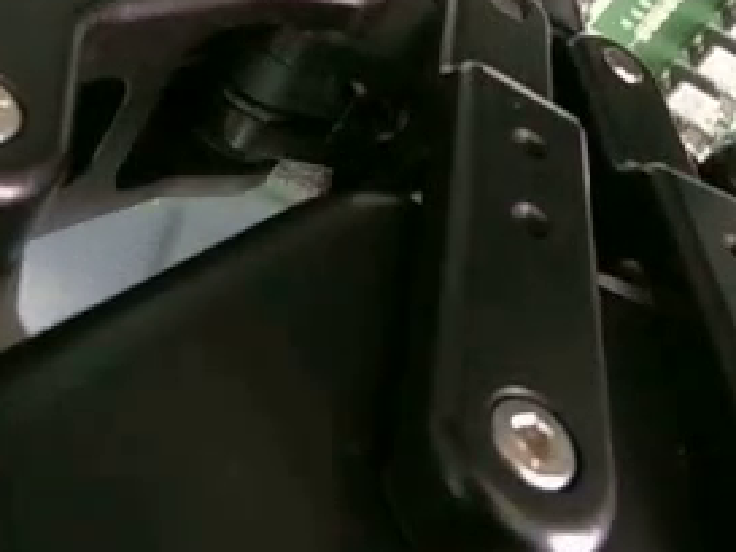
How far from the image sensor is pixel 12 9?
0.082 metres

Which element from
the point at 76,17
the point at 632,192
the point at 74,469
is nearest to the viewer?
the point at 74,469

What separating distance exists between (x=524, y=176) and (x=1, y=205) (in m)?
0.043

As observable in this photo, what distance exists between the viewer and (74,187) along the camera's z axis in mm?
100

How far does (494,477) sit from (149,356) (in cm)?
2.3

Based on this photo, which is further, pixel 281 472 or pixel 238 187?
pixel 238 187

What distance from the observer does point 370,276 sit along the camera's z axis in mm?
86

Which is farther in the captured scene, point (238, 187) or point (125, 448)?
point (238, 187)

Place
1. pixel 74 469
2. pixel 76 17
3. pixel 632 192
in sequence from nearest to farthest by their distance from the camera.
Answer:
pixel 74 469 < pixel 76 17 < pixel 632 192

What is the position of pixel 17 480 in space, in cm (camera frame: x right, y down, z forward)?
(-1.9, 1.1, 6.1)

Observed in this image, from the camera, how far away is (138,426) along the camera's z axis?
0.219 ft

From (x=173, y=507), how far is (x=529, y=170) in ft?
0.147

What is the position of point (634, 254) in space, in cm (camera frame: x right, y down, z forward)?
(2.6, -0.2, 10.5)

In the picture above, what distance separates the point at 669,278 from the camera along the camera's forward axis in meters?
0.098

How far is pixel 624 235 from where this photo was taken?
10.7 cm

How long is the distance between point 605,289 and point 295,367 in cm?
3.6

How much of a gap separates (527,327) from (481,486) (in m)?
0.016

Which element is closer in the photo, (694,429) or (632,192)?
(694,429)

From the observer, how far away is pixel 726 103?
0.222 meters

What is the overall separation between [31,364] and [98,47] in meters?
0.033

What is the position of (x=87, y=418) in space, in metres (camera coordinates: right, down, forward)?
(-0.016, 0.008, 0.066)

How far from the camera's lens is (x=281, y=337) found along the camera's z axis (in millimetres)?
77

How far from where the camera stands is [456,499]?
66 mm
